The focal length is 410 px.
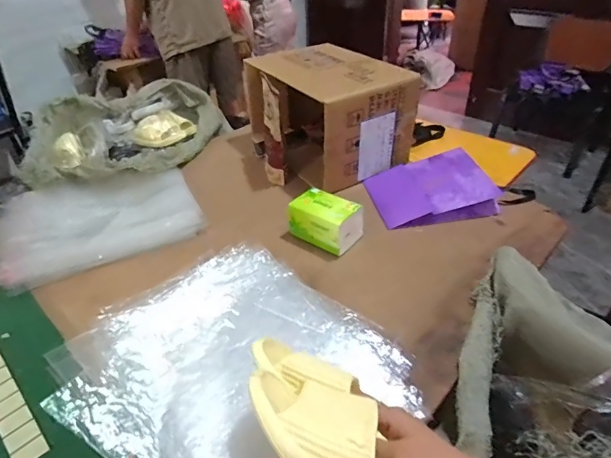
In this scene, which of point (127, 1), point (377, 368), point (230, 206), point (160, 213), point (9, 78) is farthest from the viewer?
point (9, 78)

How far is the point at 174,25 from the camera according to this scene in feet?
5.75

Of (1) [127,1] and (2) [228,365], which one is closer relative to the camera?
(2) [228,365]

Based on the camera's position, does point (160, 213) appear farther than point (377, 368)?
Yes

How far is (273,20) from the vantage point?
2062 mm

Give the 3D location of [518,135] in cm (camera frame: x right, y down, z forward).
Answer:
(126.1, -55.4, 236.9)

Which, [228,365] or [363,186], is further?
[363,186]

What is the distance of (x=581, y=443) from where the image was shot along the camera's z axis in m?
0.49

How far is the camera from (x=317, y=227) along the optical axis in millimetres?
797

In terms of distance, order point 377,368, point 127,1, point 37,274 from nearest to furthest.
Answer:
point 377,368 < point 37,274 < point 127,1

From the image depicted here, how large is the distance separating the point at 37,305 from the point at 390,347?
604mm

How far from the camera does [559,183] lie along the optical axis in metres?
1.84

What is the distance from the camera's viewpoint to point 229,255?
785 mm

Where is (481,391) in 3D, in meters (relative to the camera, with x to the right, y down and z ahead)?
(0.255, 0.236, 0.581)

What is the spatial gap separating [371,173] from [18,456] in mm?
830

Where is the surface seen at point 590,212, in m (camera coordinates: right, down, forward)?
(1.260, -0.076, 1.766)

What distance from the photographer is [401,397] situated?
0.57 m

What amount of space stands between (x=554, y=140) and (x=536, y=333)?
6.247ft

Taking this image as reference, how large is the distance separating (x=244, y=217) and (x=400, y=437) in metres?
0.79

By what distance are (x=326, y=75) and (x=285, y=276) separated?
46.9 cm

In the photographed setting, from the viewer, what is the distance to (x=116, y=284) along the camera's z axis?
2.521 feet

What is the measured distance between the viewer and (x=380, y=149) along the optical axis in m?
0.97

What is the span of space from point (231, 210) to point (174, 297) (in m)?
0.43
